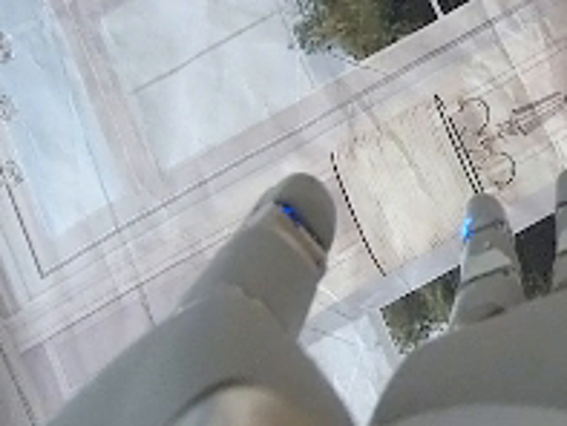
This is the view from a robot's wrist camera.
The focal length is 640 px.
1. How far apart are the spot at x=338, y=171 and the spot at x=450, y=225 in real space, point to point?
About 0.111 m
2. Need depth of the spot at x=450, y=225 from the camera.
About 0.549 m
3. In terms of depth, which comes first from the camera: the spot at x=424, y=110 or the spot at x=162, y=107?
The spot at x=424, y=110
